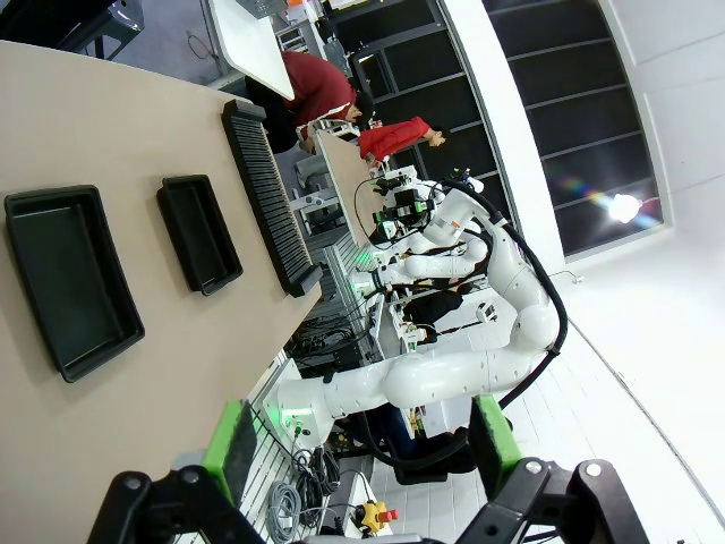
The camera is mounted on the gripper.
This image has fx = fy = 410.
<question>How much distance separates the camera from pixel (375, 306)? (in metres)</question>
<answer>2.307</answer>
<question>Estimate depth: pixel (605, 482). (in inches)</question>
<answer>3.2</answer>
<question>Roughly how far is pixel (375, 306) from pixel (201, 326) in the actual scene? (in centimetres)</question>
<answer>174.6</answer>
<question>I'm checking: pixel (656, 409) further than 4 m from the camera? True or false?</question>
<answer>false</answer>
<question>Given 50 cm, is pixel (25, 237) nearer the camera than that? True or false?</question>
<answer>true</answer>
